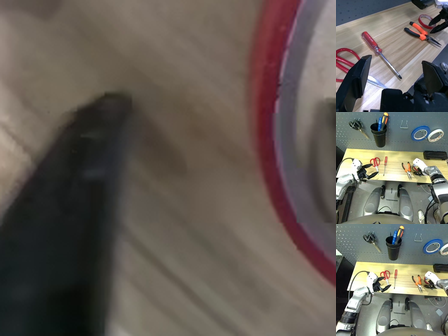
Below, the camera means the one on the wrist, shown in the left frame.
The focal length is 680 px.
What's the distance to the surface at (196, 237) from the camera position in centimeters? Leave out the unit.
Answer:
13.4
Range to the surface at (295, 281) in centimeters? Leave out the unit.
Answer:
14.1
Quick one: depth of the surface at (309, 170) in centimeters? Leave out the unit.
Answer:
13.5
Based on this photo, what's the distance between the surface at (43, 232) and the surface at (309, 170) in centimeters? Leave out the unit.
Answer:
6.3
